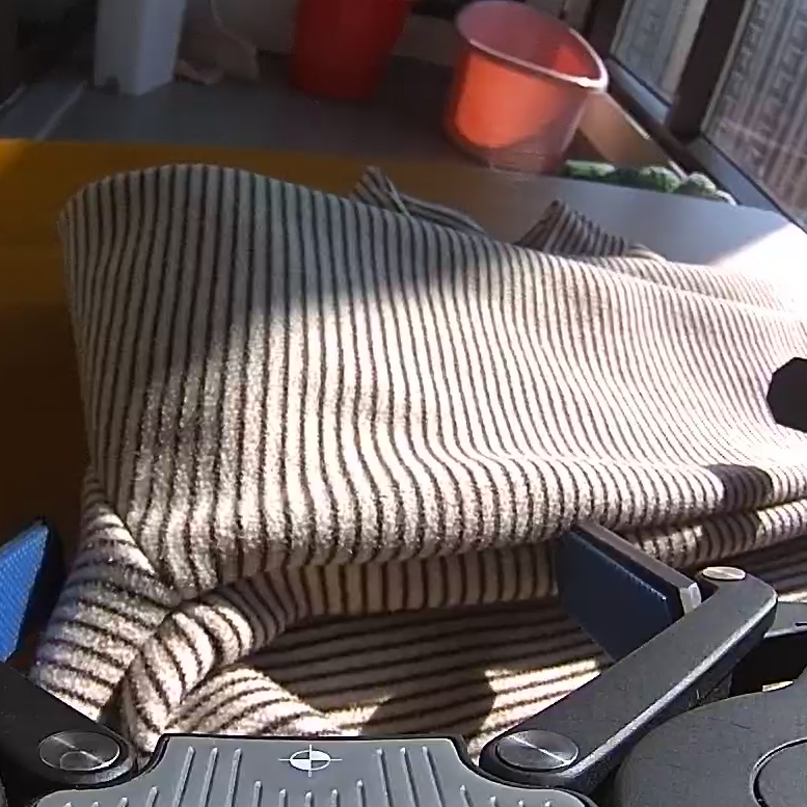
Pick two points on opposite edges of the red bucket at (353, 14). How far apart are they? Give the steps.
Actual span ≈ 28.2 cm
Edges: (295, 26), (396, 43)
Span in the image = √((396 - 295)² + (43 - 26)²) = 102 px
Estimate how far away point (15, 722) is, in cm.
6.7
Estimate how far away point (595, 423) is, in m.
0.189
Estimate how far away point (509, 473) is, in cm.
15.6
